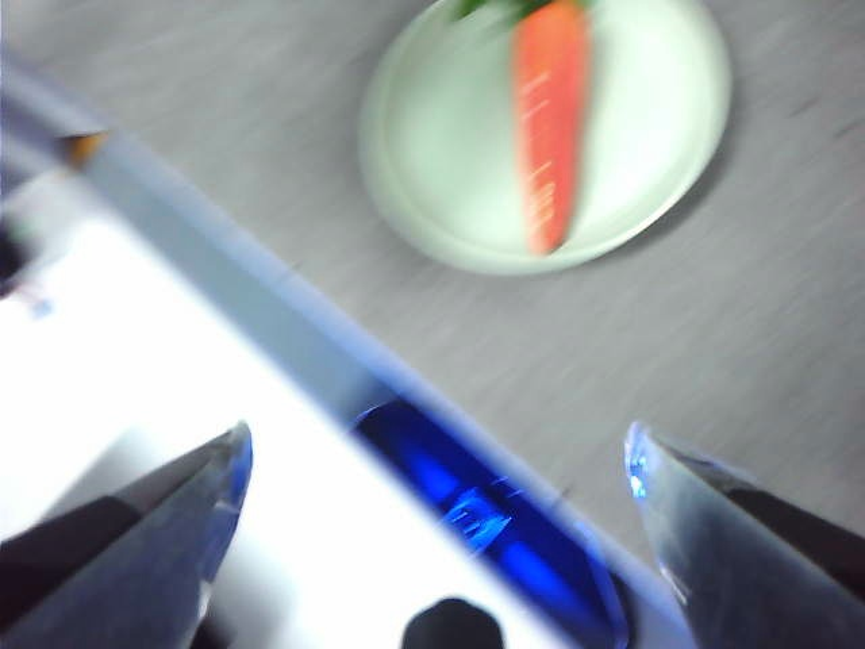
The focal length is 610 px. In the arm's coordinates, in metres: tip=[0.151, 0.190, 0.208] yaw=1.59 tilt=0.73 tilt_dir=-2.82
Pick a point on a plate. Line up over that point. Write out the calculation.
Plate: at (635, 148)
Going straight down, the gripper lands at: (538, 489)
Gap right in the picture ≈ 0.064 m
Gap up in the picture ≈ 0.185 m
Picture right, in the arm's axes = (cos(yaw), sin(yaw)) = (cos(1.59), sin(1.59)) = (-0.019, 1.000)
Picture up, in the arm's axes = (-sin(yaw), cos(yaw)) = (-1.000, -0.019)
Move = gap right × picture right + gap up × picture up = 0.064 × (-0.019, 1.000) + 0.185 × (-1.000, -0.019) = (-0.186, 0.060) m
New position = tip + move = (0.151, 0.190) + (-0.186, 0.060) = (-0.035, 0.250) m
Distance to move = √((-0.186)² + 0.060²) = 0.195 m
Lined up before the move (within 0.02 m)? 0.195 ≥ 0.02, so no
